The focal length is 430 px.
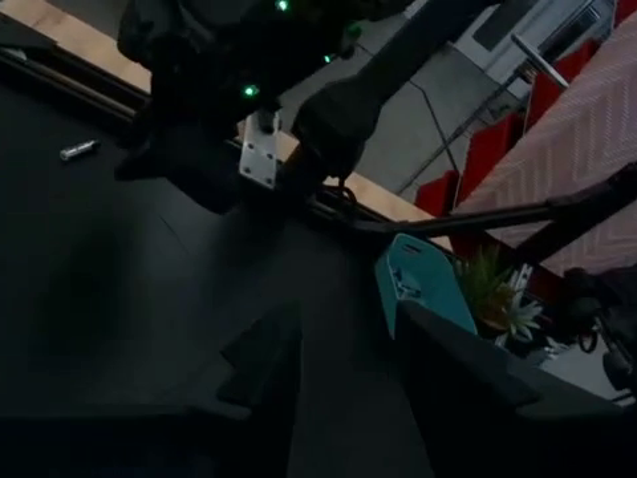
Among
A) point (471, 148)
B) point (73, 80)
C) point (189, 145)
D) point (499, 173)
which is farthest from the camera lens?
point (471, 148)

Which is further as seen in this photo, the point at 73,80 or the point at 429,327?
the point at 73,80

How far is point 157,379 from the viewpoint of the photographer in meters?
0.337

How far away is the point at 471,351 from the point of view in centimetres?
7.6

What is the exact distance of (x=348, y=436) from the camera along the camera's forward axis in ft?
1.343

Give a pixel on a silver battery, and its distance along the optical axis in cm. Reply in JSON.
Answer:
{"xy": [80, 149], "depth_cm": 42.7}

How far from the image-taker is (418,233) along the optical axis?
0.611 m

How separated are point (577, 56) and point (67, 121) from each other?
5.003 ft

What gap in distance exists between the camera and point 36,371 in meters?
0.291

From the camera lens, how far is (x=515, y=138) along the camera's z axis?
1.597m

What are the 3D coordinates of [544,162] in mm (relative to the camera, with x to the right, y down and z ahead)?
(743, -251, 1430)

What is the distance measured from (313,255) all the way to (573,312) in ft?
1.867

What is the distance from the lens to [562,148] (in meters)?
1.394

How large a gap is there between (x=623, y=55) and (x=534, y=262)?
3.045 ft

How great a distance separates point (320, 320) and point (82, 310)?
9.55 inches

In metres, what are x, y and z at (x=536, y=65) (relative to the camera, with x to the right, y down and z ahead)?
(0.716, -0.569, 1.426)

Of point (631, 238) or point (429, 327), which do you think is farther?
point (631, 238)

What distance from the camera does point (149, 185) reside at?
45.9 cm
